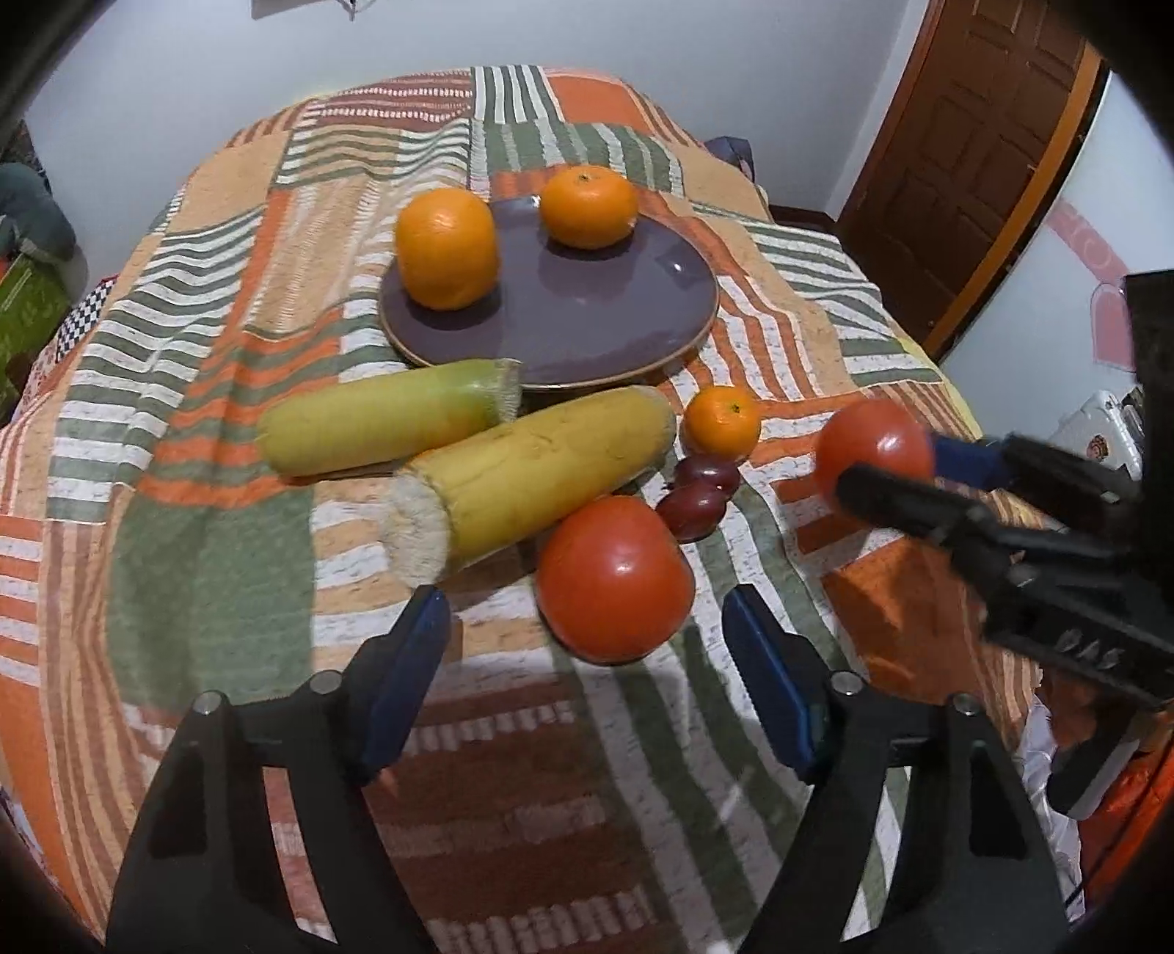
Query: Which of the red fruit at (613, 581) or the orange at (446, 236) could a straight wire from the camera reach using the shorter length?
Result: the red fruit
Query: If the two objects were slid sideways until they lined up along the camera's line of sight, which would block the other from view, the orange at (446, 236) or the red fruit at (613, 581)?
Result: the red fruit
